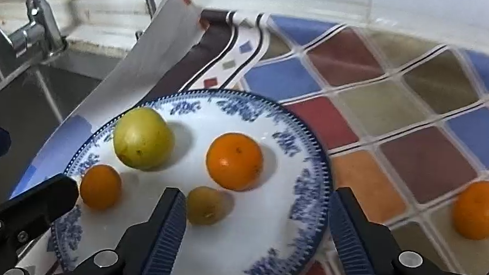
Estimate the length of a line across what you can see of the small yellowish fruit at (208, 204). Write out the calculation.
Real size ≈ 2.6 cm
Opposite edges: (208, 187), (208, 225)
Apparent size = 225 − 187 = 38 px
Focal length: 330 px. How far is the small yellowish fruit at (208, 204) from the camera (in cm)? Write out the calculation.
Distance = focal length × real size ÷ apparent size = 330 × 2.6 ÷ 38 = 22.6 cm
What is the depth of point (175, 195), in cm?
10.8
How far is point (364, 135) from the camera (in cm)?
27.4
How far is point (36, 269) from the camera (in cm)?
18.8
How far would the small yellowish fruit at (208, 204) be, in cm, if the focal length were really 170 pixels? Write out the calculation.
Distance = focal length × real size ÷ apparent size = 170 × 2.6 ÷ 38 = 11.6 cm
